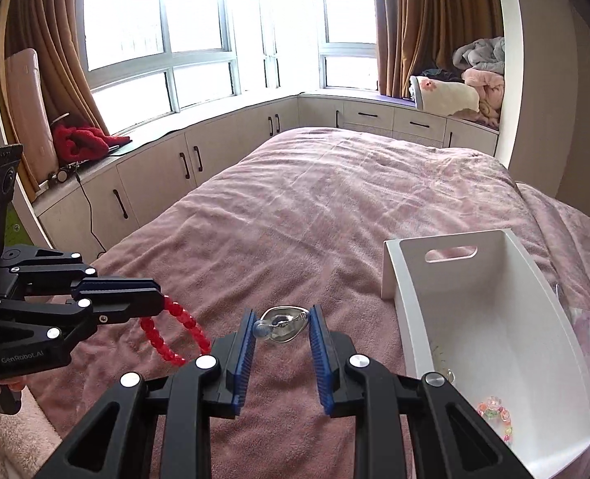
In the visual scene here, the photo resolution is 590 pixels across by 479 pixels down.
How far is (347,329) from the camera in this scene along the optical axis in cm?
28.9

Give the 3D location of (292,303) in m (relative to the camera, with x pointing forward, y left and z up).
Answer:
(0.323, 0.003, -0.084)

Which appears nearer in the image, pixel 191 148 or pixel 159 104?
pixel 191 148

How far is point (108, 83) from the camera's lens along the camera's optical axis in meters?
0.949

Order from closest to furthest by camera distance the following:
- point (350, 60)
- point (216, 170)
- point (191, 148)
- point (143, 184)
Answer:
point (143, 184), point (191, 148), point (216, 170), point (350, 60)

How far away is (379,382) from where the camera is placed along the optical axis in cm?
6.7

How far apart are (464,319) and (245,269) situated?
32.5cm

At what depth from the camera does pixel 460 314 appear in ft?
0.911

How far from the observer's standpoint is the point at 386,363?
0.249 meters

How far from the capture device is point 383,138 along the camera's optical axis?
75.8cm

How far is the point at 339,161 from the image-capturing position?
63.3 cm

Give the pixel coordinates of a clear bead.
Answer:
(283,328)

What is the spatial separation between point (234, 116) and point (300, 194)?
0.944m

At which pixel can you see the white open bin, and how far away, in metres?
[415, 304], 0.201 metres

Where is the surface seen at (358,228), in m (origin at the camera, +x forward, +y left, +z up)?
(0.423, -0.108, 0.019)

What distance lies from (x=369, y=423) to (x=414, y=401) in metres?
0.020

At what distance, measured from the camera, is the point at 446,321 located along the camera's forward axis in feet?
0.904

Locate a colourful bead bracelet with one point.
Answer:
(495, 413)

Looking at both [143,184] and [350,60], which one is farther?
[350,60]

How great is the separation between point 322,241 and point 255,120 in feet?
4.006
